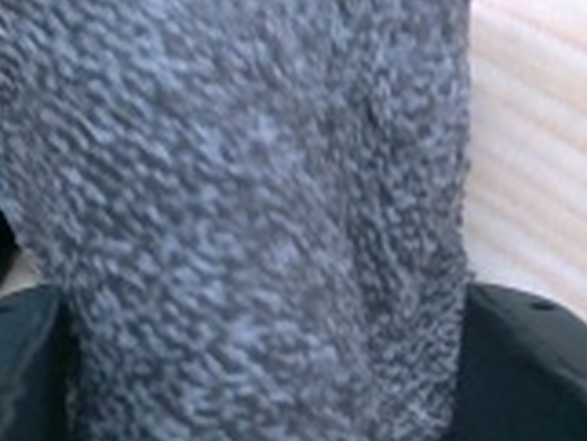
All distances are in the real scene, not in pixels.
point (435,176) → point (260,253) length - 2.9 cm
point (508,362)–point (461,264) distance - 2.3 cm
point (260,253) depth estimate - 9.2 cm
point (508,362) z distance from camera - 8.7 cm
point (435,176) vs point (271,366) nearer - point (271,366)
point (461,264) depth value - 10.8 cm
